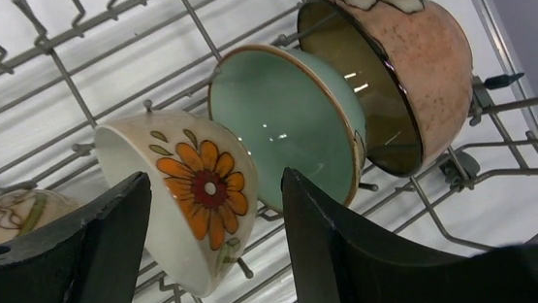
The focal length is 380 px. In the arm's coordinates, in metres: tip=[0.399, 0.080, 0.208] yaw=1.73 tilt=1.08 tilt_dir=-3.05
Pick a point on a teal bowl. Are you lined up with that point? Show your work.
Teal bowl: at (293, 112)
Going straight down, the gripper lands at: (211, 184)
Gap right in the picture ≈ 0.055 m
Gap up in the picture ≈ 0.047 m
Picture right, in the arm's axes = (cos(yaw), sin(yaw)) = (cos(1.73), sin(1.73)) = (-0.159, 0.987)
Picture up, in the arm's axes = (-sin(yaw), cos(yaw)) = (-0.987, -0.159)
Move = gap right · picture right + gap up · picture up = 0.055 · (-0.159, 0.987) + 0.047 · (-0.987, -0.159) = (-0.055, 0.047) m
New position = tip + move = (0.399, 0.080) + (-0.055, 0.047) = (0.344, 0.127) m
Length of the move = √((-0.055)² + 0.047²) = 0.072 m
Lined up (within 0.02 m)? 0.072 ≥ 0.02, so no
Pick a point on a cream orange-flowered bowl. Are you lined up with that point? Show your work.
Cream orange-flowered bowl: at (201, 170)
Going straight down, the gripper lands at: (211, 184)
Gap right in the picture ≈ -0.005 m
Gap up in the picture ≈ 0.007 m
Picture right, in the arm's axes = (cos(yaw), sin(yaw)) = (cos(1.73), sin(1.73)) = (-0.159, 0.987)
Picture up, in the arm's axes = (-sin(yaw), cos(yaw)) = (-0.987, -0.159)
Move = gap right · picture right + gap up · picture up = -0.005 · (-0.159, 0.987) + 0.007 · (-0.987, -0.159) = (-0.006, -0.006) m
New position = tip + move = (0.399, 0.080) + (-0.006, -0.006) = (0.393, 0.074) m
Length of the move = √((-0.006)² + (-0.006)²) = 0.008 m
Lined up (within 0.02 m)? 0.008 < 0.02, so yes
